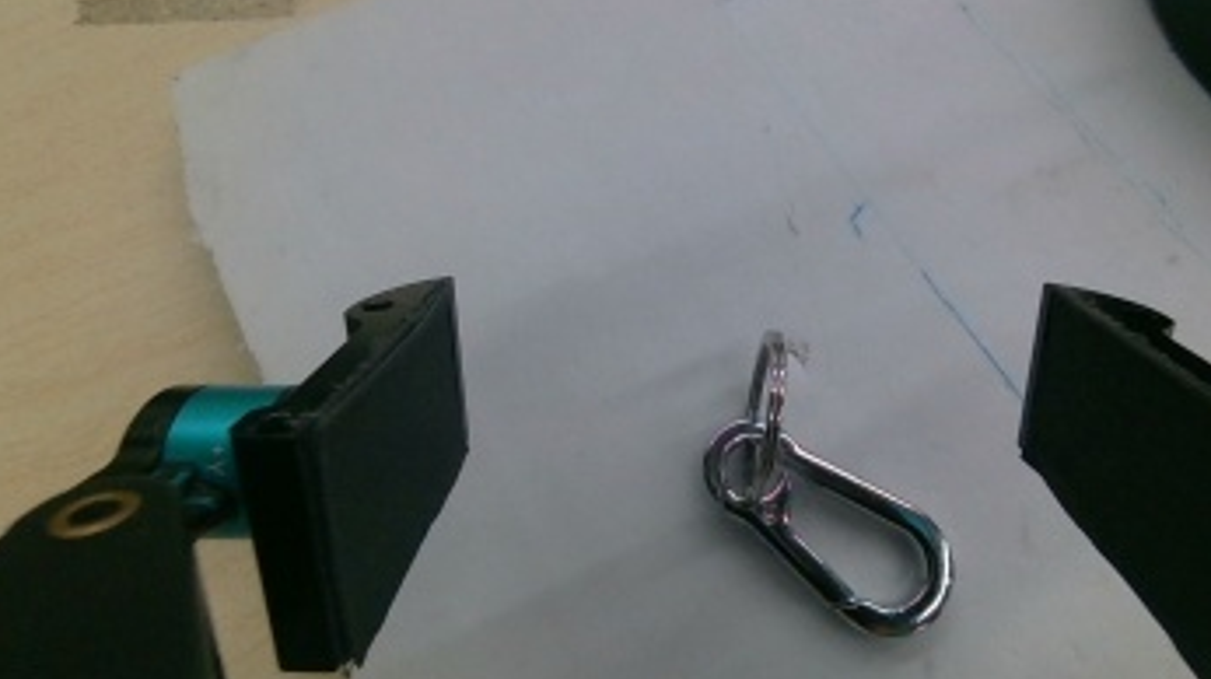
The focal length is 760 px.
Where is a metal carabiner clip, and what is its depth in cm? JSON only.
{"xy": [754, 442], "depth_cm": 14.4}
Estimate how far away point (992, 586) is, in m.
0.137
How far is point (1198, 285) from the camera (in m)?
0.158
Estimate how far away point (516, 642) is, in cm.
13.5
